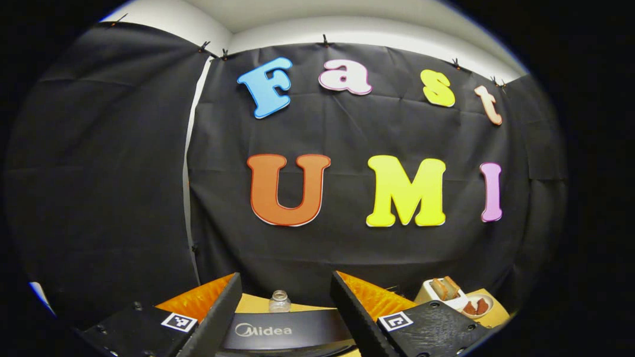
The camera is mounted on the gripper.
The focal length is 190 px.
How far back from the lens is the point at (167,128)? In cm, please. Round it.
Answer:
about 59 cm
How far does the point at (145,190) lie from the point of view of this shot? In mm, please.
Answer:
about 510 mm
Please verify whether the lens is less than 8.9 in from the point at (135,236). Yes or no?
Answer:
no
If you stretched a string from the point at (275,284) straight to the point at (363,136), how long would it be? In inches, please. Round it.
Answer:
about 29 in
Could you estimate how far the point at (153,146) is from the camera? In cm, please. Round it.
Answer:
about 54 cm
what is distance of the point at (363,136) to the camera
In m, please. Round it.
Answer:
about 0.70 m
